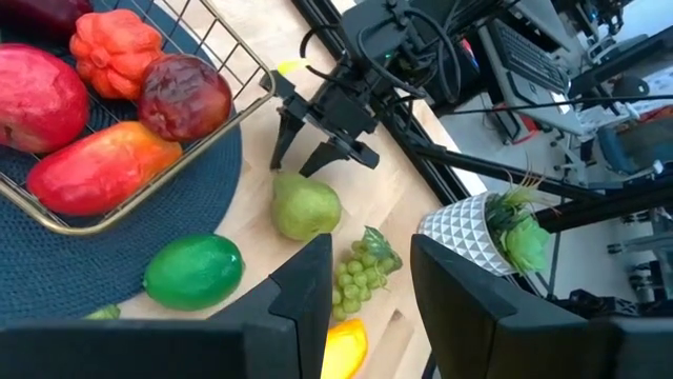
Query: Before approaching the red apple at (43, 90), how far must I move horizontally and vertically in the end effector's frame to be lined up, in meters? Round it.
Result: 0.23 meters to the left, 0.04 meters up
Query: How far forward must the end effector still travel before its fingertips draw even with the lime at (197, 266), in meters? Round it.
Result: 0.15 meters
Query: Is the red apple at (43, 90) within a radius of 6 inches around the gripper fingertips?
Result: Nope
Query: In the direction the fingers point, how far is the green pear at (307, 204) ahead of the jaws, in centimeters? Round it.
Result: 25 centimeters
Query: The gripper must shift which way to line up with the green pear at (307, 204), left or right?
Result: Left
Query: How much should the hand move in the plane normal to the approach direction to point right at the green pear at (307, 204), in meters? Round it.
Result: 0.05 meters to the left, 0.08 meters down
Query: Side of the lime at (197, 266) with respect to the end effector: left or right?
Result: Left
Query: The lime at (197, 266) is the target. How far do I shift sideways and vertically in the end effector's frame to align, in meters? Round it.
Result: 0.13 meters to the left, 0.10 meters down
